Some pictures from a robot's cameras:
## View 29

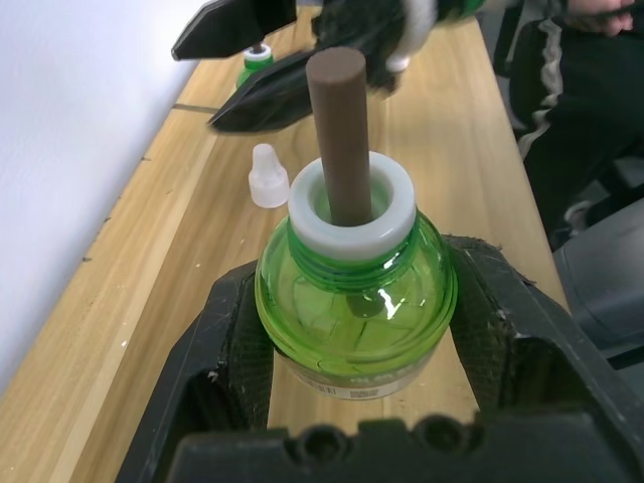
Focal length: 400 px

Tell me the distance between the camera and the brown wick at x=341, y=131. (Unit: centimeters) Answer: 6.2 centimeters.
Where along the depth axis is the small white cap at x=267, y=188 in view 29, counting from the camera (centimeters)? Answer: 28.7 centimeters.
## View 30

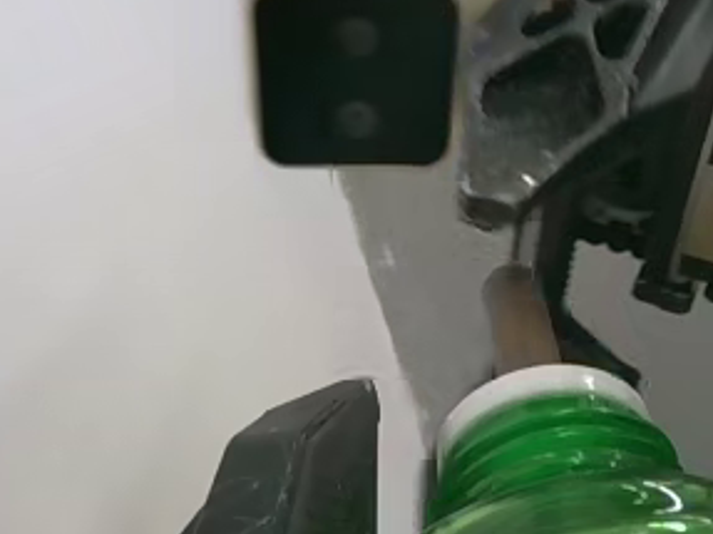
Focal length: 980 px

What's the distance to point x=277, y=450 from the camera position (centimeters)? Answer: 8.4 centimeters.
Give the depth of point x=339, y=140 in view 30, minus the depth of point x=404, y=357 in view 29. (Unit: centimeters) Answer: 11.7 centimeters.
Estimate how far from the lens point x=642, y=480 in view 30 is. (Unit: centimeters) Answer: 7.4 centimeters.
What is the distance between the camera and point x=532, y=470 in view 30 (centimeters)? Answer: 8.5 centimeters.
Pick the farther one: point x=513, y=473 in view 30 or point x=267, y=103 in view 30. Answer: Point x=267, y=103 in view 30.
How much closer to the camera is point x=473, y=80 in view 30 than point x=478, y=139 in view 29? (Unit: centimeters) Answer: 18.7 centimeters.
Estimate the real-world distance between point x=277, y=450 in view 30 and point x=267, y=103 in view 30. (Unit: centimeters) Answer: 11.3 centimeters.
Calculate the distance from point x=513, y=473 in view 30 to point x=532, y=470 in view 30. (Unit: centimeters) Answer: 0.2 centimeters.
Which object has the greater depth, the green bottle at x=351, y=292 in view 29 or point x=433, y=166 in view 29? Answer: Point x=433, y=166 in view 29.
